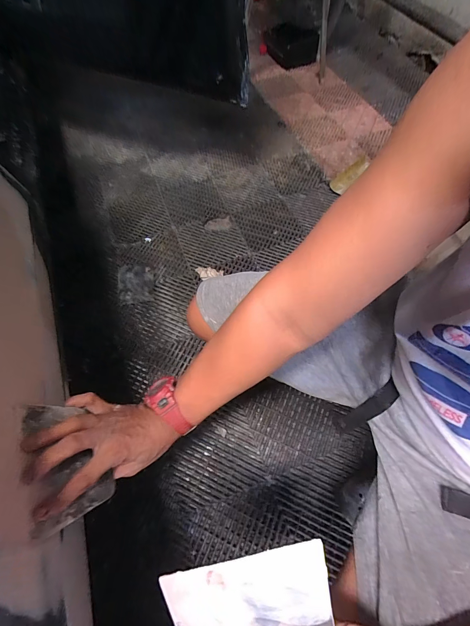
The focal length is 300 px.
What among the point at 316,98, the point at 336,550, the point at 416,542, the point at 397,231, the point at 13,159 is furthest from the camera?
the point at 316,98

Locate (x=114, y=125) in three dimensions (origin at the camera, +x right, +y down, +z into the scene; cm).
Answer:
(-58.1, -90.2, 144.1)

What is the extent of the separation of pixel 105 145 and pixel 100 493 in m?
1.323

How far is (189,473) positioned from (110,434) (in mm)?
400

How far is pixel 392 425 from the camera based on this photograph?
0.412 metres

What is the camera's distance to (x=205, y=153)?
120.7 centimetres

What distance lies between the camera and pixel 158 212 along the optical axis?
108.3 centimetres

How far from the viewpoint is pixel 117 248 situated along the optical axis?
1.002 meters

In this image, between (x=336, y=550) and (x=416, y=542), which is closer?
(x=416, y=542)

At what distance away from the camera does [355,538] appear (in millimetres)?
365

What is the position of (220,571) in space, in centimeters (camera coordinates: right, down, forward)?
(-1.3, 22.8, 26.5)

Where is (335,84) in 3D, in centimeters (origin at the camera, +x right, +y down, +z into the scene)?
(47.1, -107.0, 140.7)

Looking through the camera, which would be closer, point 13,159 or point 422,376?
point 422,376

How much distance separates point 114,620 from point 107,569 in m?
0.088

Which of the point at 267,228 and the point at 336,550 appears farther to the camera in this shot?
the point at 267,228

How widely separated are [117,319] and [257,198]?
0.652m

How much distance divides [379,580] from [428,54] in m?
2.262

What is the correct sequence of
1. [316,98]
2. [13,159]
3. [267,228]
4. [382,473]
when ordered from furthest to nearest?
[316,98] → [267,228] → [13,159] → [382,473]

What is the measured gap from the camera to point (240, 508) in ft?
2.149

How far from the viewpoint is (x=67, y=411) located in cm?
38.9

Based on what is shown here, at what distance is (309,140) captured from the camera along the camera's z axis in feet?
4.068

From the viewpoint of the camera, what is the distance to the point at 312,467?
68.7 cm

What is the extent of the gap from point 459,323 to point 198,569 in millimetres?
317
